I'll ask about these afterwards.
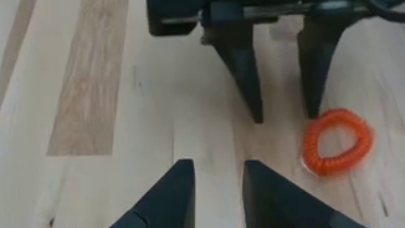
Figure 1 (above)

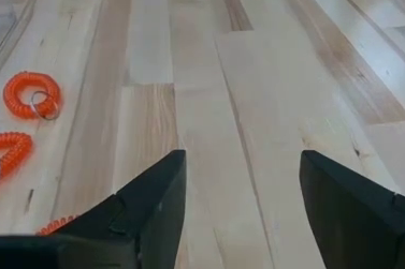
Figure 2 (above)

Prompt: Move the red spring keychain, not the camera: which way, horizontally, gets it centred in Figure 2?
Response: right

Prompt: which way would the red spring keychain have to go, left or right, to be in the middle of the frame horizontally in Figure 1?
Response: left

